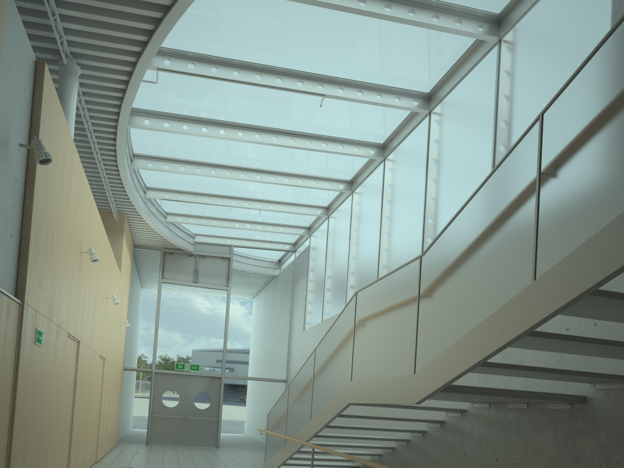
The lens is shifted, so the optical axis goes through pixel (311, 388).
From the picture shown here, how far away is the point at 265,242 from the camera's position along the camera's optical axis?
622 inches

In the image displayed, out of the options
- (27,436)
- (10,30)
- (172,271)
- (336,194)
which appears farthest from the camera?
(172,271)

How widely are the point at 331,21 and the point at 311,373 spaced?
14.3 ft

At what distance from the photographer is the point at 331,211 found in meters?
12.5

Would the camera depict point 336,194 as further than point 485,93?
Yes

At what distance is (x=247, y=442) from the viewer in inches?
612

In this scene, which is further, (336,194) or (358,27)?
(336,194)

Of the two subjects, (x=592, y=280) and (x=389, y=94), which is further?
(x=389, y=94)

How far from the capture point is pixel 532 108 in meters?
5.54

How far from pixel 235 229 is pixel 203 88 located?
7.08m

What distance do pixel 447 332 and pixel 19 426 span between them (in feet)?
11.9

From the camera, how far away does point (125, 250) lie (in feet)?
40.7

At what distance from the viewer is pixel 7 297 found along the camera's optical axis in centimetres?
395

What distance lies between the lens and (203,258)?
1535cm

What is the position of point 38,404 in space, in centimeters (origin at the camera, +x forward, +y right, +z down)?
(506, -267, 16)

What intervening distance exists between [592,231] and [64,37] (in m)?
6.09

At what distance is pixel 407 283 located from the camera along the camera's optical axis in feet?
14.9

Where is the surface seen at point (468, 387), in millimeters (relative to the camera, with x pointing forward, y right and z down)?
(4198, 1273, -14)

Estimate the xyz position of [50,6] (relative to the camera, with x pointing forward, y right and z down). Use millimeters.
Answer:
(5153, -2599, -3808)

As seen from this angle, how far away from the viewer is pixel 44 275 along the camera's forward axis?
4.92m

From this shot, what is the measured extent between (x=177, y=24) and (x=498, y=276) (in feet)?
18.1

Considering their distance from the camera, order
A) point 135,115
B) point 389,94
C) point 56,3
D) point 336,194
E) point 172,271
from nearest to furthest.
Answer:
point 56,3, point 389,94, point 135,115, point 336,194, point 172,271

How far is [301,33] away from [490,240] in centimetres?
477
